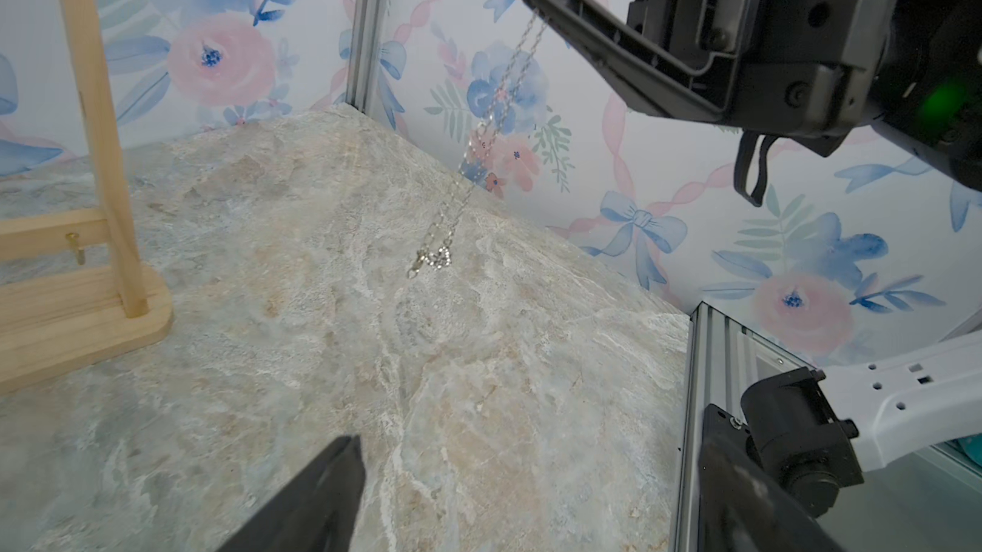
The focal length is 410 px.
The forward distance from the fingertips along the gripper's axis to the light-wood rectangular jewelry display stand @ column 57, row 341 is 164 mm.
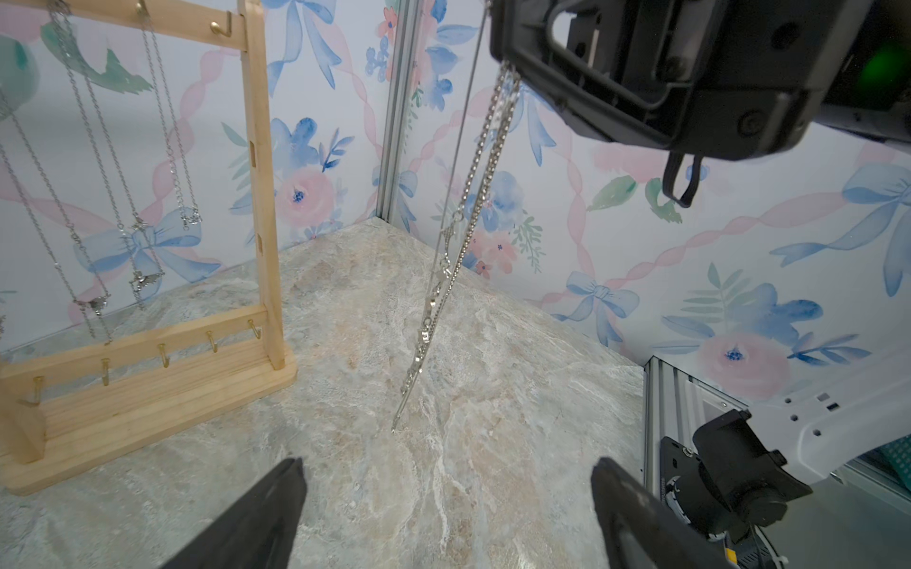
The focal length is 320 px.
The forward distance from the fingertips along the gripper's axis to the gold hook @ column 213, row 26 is 223 mm.
